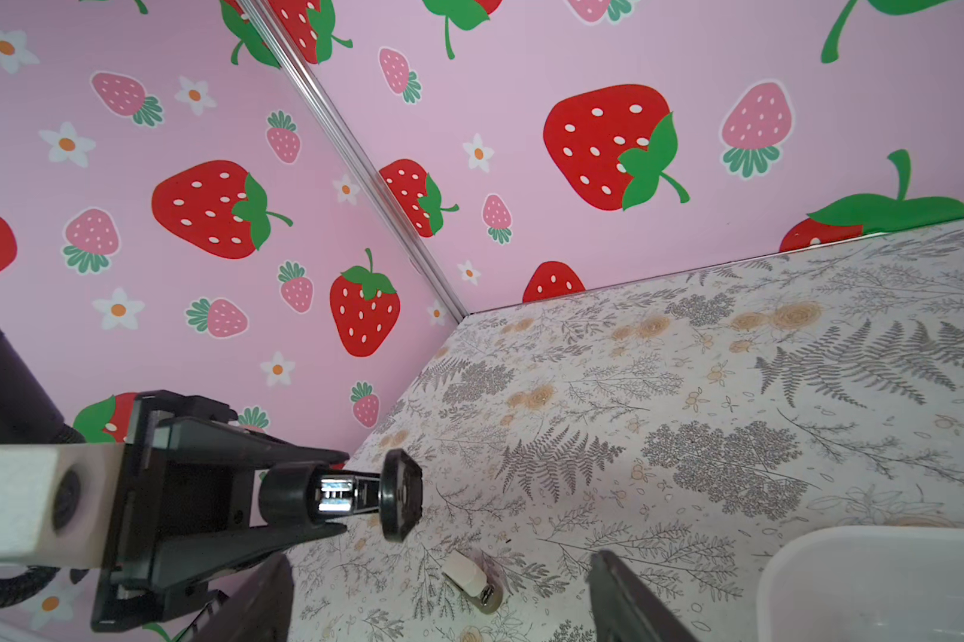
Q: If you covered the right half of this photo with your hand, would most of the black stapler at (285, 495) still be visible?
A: yes
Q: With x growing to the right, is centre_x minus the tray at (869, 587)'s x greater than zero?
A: no
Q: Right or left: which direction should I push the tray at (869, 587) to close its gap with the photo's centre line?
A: left
